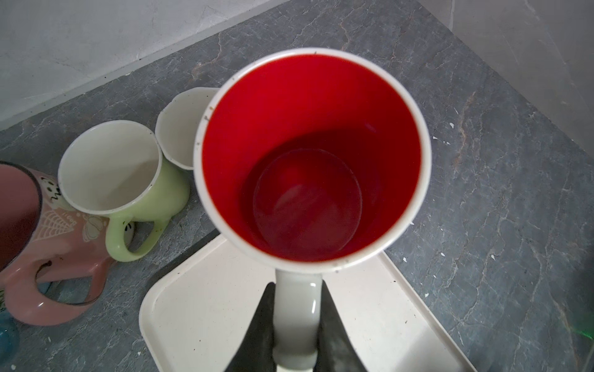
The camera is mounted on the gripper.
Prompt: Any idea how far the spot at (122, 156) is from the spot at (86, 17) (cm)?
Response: approx. 22.1 cm

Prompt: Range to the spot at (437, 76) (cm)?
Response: approx. 40.3 cm

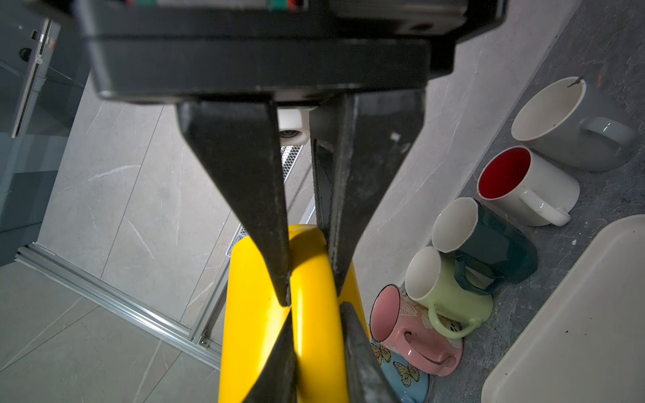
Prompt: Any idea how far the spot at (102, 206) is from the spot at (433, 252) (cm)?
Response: approx. 82.1 cm

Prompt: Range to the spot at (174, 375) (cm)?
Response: approx. 57.4 cm

